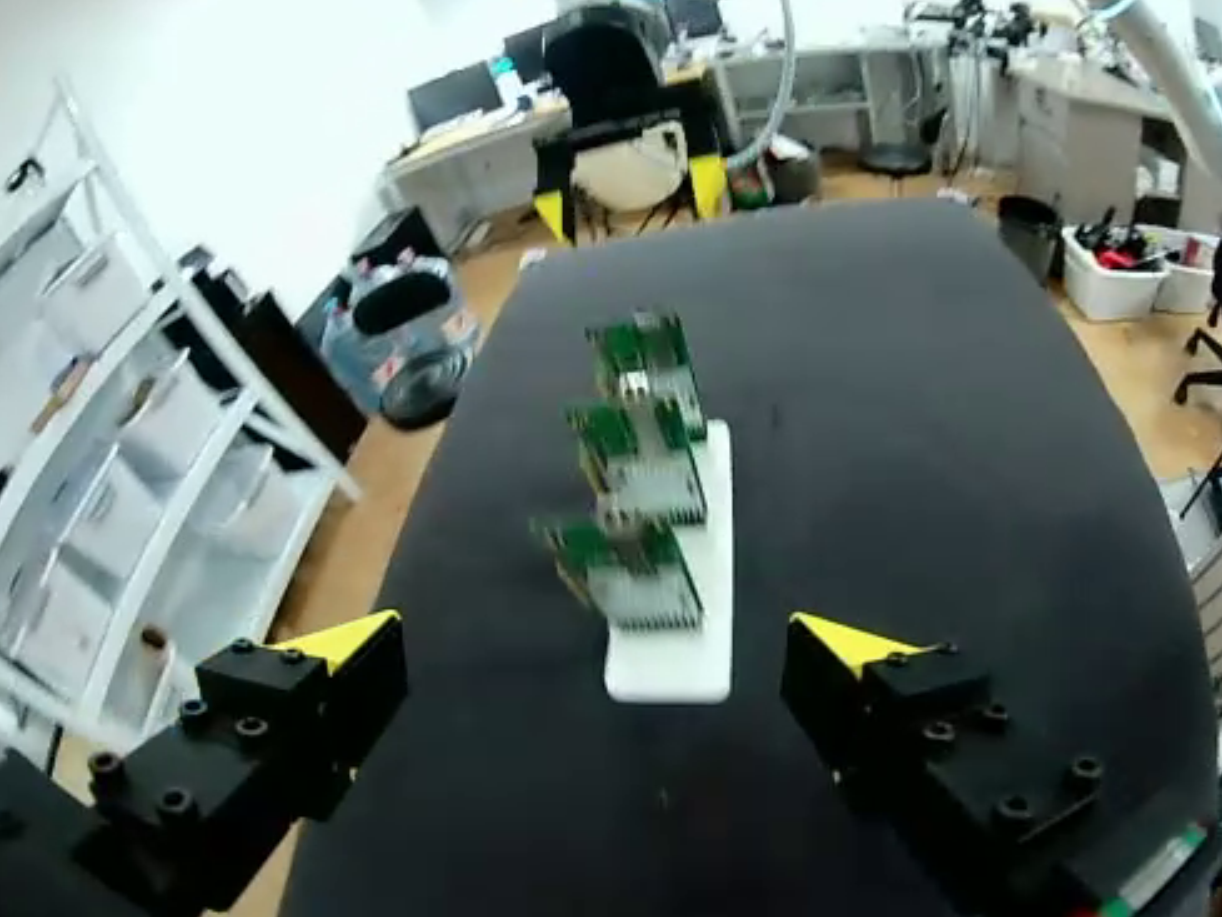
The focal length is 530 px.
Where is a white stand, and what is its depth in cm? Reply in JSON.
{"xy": [653, 665], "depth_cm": 31.4}
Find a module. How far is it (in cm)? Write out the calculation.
Pixel: (625, 573)
Edges: (561, 574), (688, 574)
Span in pixels = 688 - 561 = 127 px
True span: about 6.3 cm
Depth = focal length * true span / span in pixels = 530 * 6.3 / 127 = 26.3 cm
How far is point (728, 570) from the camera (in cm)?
34.5
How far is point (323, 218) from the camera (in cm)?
225.4
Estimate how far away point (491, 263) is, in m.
2.830
